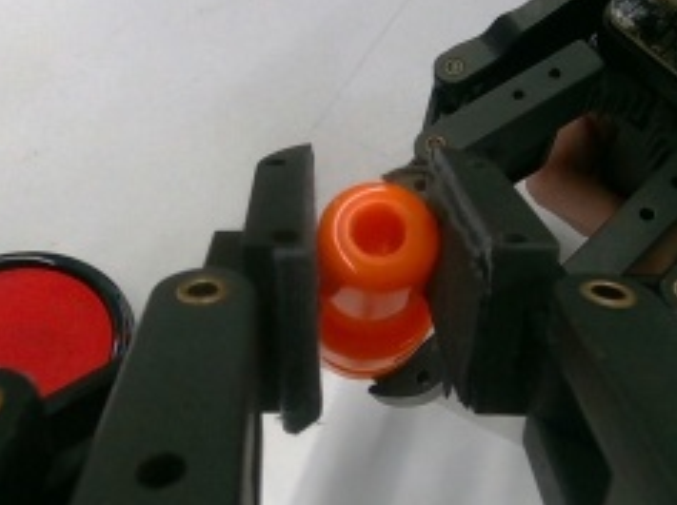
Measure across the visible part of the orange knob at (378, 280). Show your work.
Physical size ≈ 3.3 cm
Edge pixels: (378, 184), (378, 375)
Size in pixels = 375 - 184 = 191 px
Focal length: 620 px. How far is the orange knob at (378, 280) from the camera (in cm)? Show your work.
Depth = focal length · physical size / size in pixels = 620 · 3.3 / 191 = 10.7 cm
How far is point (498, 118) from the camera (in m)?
0.145
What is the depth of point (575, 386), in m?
0.069
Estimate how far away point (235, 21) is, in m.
0.321
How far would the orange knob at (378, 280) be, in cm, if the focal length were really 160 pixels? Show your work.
Depth = focal length · physical size / size in pixels = 160 · 3.3 / 191 = 2.8 cm
